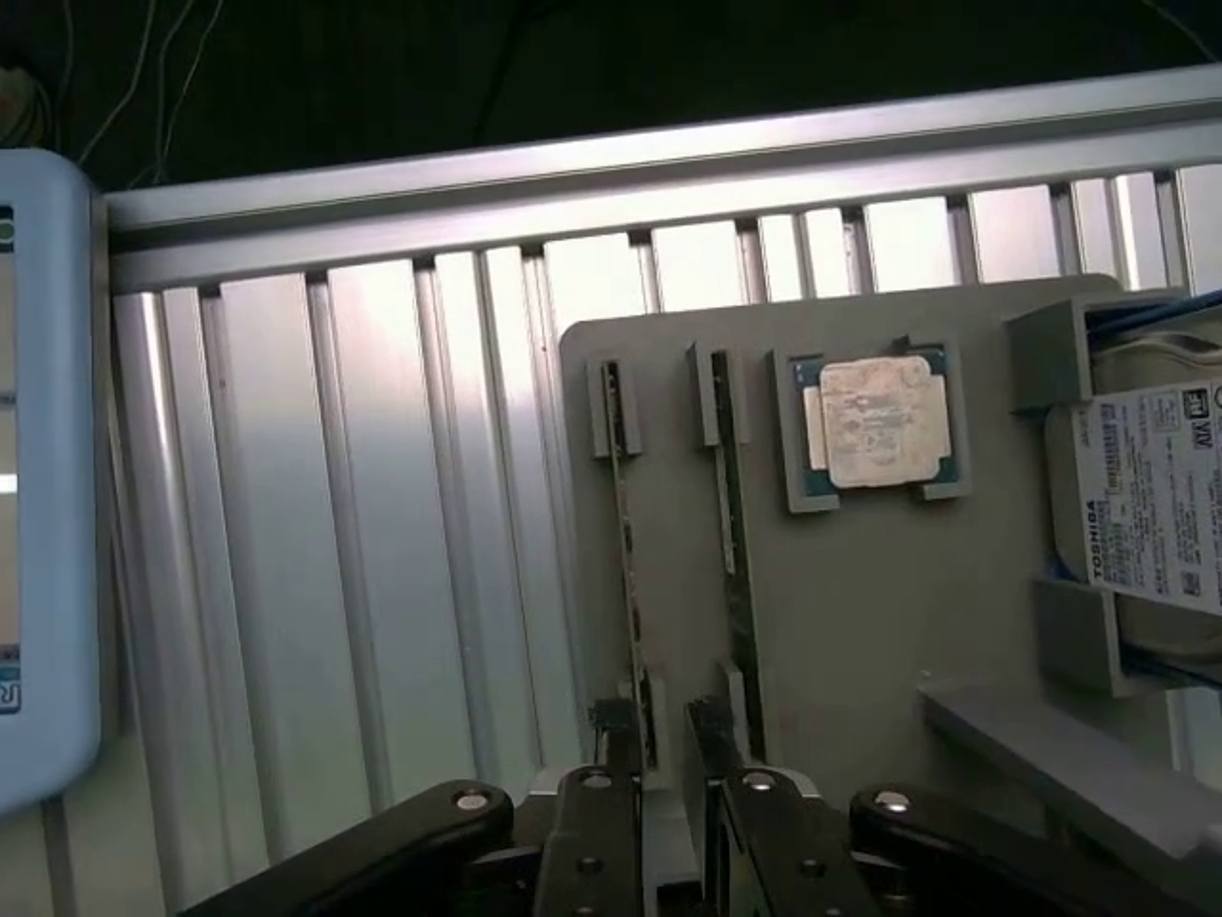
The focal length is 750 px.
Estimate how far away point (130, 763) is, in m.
0.271
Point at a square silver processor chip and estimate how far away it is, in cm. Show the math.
Position in the image: (884, 402)
Edges: (880, 357), (890, 483)
Size in pixels = sqrt((890 - 880)**2 + (483 - 357)**2) = 126 px
True size ~ 4.3 cm
Depth = focal length * true size / size in pixels = 750 * 4.3 / 126 = 25.6 cm
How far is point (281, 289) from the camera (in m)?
0.275
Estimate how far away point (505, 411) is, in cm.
27.5
